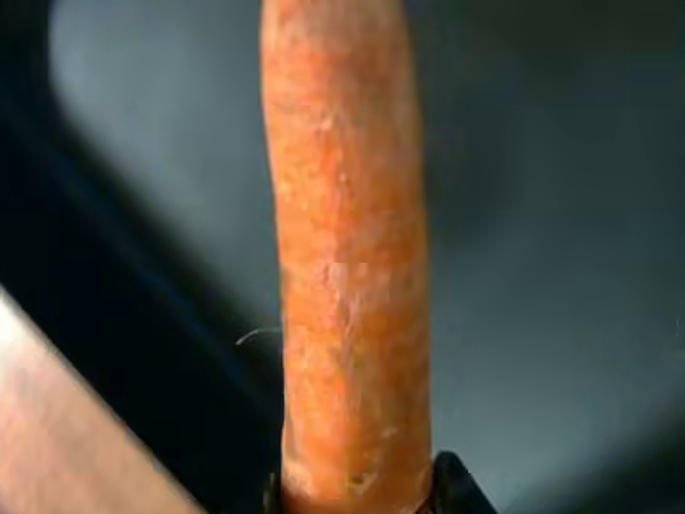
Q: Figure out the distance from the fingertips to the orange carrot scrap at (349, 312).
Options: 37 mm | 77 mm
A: 37 mm
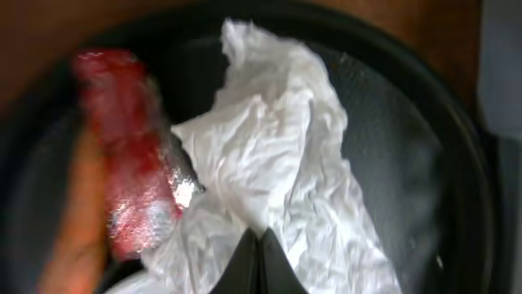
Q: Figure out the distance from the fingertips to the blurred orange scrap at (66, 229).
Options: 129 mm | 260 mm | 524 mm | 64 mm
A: 129 mm
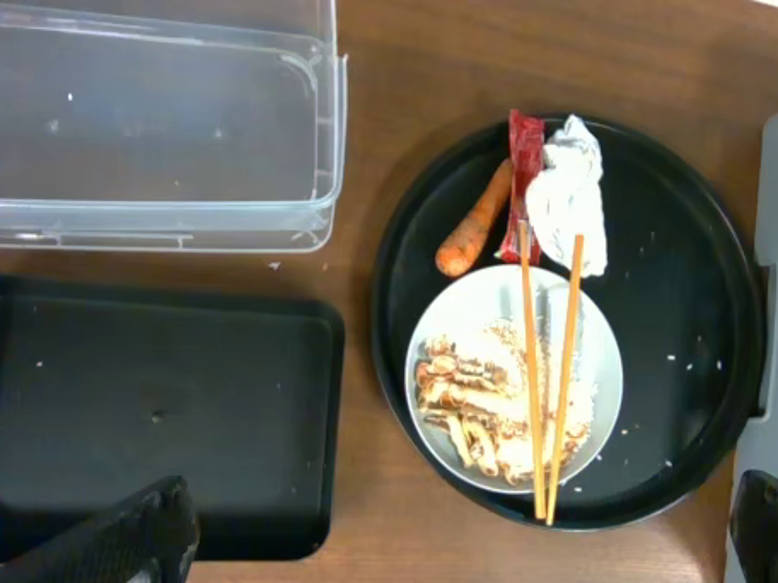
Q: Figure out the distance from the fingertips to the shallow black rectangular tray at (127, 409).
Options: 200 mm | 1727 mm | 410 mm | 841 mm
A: 410 mm
